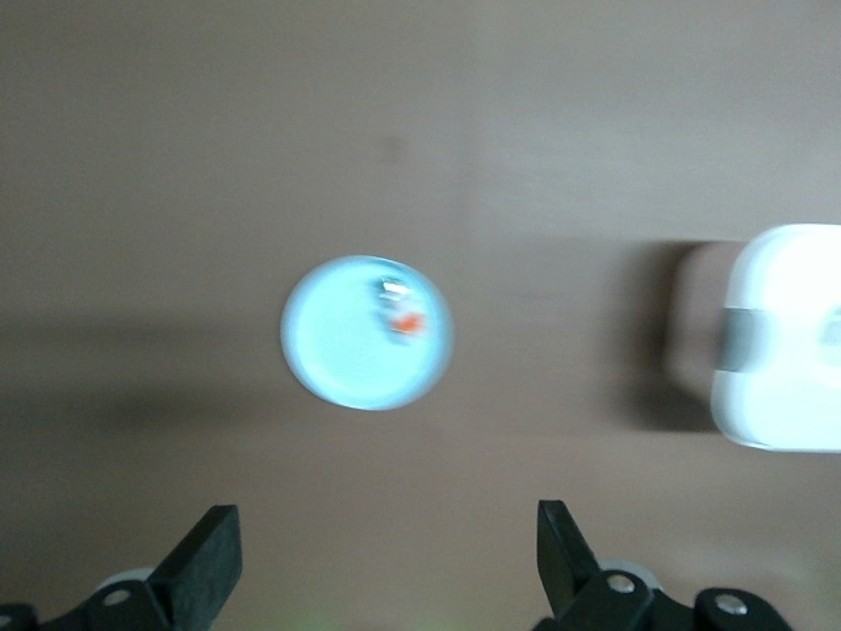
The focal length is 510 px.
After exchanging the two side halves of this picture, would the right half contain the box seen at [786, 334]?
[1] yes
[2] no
[2]
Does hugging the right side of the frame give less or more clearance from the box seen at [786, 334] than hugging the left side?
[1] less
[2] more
[1]
